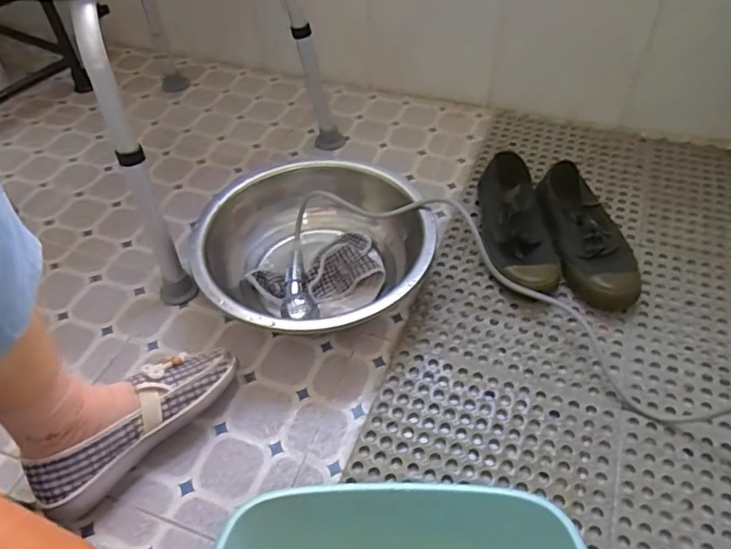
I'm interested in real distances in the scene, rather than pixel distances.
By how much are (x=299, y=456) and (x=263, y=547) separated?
0.524 feet

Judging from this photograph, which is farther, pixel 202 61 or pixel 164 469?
pixel 202 61

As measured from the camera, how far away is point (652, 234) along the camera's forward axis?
891 millimetres

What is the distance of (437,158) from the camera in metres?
1.05

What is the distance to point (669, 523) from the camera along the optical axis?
60.1cm

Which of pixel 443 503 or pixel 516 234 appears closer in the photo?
pixel 443 503

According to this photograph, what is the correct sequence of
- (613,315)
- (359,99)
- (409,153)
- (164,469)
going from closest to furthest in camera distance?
(164,469) < (613,315) < (409,153) < (359,99)

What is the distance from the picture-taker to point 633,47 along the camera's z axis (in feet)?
3.51

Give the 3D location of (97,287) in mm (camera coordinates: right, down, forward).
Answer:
(-403, 19, 866)

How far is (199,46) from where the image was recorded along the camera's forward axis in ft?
4.09

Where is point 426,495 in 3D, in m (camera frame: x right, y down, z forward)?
(0.055, 0.199, 0.517)

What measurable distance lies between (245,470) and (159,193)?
1.823 feet

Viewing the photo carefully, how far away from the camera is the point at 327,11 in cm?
113.6

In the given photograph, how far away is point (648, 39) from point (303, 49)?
0.64 metres

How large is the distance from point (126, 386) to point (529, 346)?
1.637ft

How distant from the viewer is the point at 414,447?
26.32 inches

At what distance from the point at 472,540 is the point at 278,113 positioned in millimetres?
914

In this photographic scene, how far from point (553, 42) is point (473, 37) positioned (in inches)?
6.24

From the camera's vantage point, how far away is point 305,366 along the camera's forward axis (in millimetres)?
753

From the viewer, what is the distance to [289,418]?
27.78 inches

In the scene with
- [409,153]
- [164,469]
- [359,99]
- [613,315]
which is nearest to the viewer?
[164,469]

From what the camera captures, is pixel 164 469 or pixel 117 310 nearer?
pixel 164 469

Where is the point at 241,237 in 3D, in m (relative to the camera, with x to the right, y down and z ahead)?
(-0.186, -0.056, 0.862)
